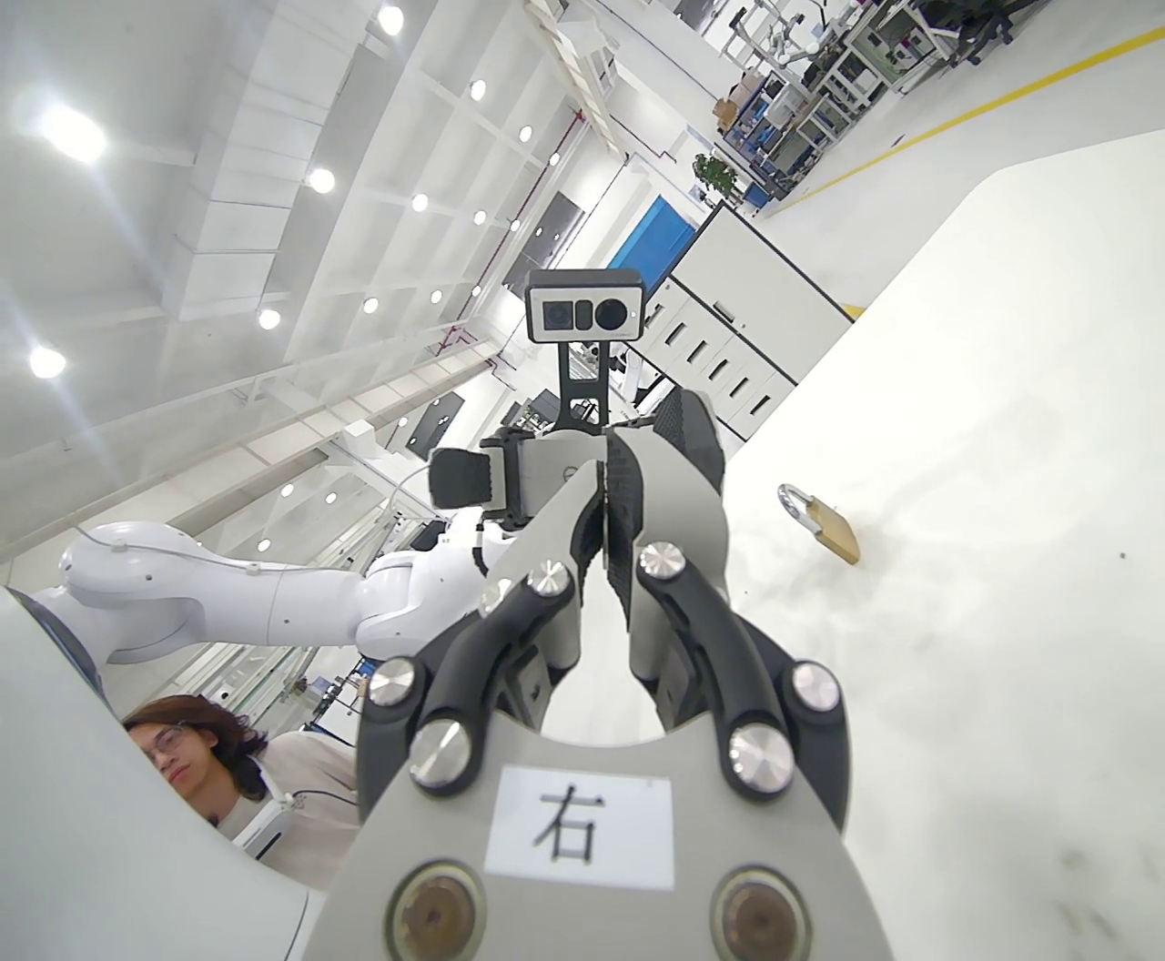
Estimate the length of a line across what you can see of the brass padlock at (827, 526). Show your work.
Real size ≈ 6.9 cm
Edge pixels: (781, 485), (860, 556)
Size in the image = sqrt((860 - 781)^2 + (556 - 485)^2) = 106 px
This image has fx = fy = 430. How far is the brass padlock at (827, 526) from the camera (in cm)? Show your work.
Depth = focal length * real size / size in the image = 430 * 6.9 / 106 = 28.0 cm
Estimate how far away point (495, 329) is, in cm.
622.6
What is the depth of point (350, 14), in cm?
248.3
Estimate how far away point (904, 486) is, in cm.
29.0
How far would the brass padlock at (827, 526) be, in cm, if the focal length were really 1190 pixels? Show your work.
Depth = focal length * real size / size in the image = 1190 * 6.9 / 106 = 77.5 cm
